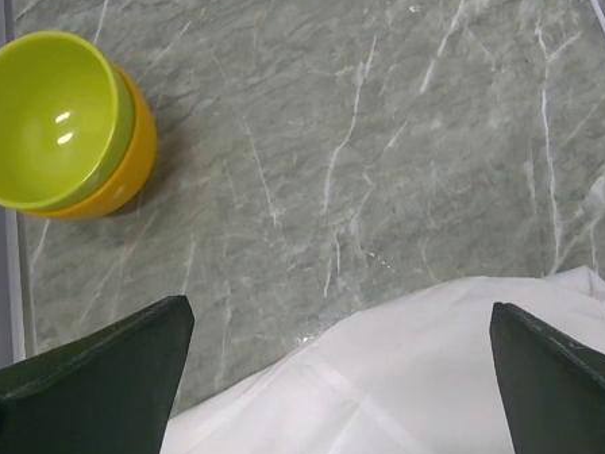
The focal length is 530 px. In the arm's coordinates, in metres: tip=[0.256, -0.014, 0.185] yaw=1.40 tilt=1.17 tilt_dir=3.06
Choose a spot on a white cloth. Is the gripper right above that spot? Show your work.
White cloth: at (430, 450)
Spot straight below the gripper: (403, 354)
Offset right in the image ≈ 0.013 m
Offset up in the image ≈ -0.047 m
Image right, in the arm's axes = (cos(yaw), sin(yaw)) = (cos(1.40), sin(1.40)) = (0.170, 0.985)
Image up, in the arm's axes = (-sin(yaw), cos(yaw)) = (-0.985, 0.170)
Move = offset right × image right + offset up × image up = 0.013 × (0.170, 0.985) + (-0.047) × (-0.985, 0.170) = (0.049, 0.005) m
Target = tip + move = (0.256, -0.014) + (0.049, 0.005) = (0.305, -0.009) m
Distance to move = √(0.049² + 0.005²) = 0.049 m
Lined up (within 0.02 m)? 0.049 ≥ 0.02, so no
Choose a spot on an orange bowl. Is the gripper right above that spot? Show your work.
Orange bowl: at (120, 180)
Spot straight below the gripper: (403, 354)
Offset right in the image ≈ -0.172 m
Offset up in the image ≈ 0.105 m
Image right, in the arm's axes = (cos(yaw), sin(yaw)) = (cos(1.40), sin(1.40)) = (0.170, 0.985)
Image up, in the arm's axes = (-sin(yaw), cos(yaw)) = (-0.985, 0.170)
Move = offset right × image right + offset up × image up = -0.172 × (0.170, 0.985) + 0.105 × (-0.985, 0.170) = (-0.133, -0.152) m
Target = tip + move = (0.256, -0.014) + (-0.133, -0.152) = (0.123, -0.166) m
Distance to move = √((-0.133)² + (-0.152)²) = 0.202 m
Lined up (within 0.02 m)? 0.202 ≥ 0.02, so no
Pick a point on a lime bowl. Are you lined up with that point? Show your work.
Lime bowl: at (39, 118)
Spot straight below the gripper: (403, 354)
Offset right in the image ≈ -0.246 m
Offset up in the image ≈ 0.159 m
Image right, in the arm's axes = (cos(yaw), sin(yaw)) = (cos(1.40), sin(1.40)) = (0.170, 0.985)
Image up, in the arm's axes = (-sin(yaw), cos(yaw)) = (-0.985, 0.170)
Move = offset right × image right + offset up × image up = -0.246 × (0.170, 0.985) + 0.159 × (-0.985, 0.170) = (-0.198, -0.215) m
Target = tip + move = (0.256, -0.014) + (-0.198, -0.215) = (0.058, -0.229) m
Distance to move = √((-0.198)² + (-0.215)²) = 0.292 m
Lined up (within 0.02 m)? 0.292 ≥ 0.02, so no
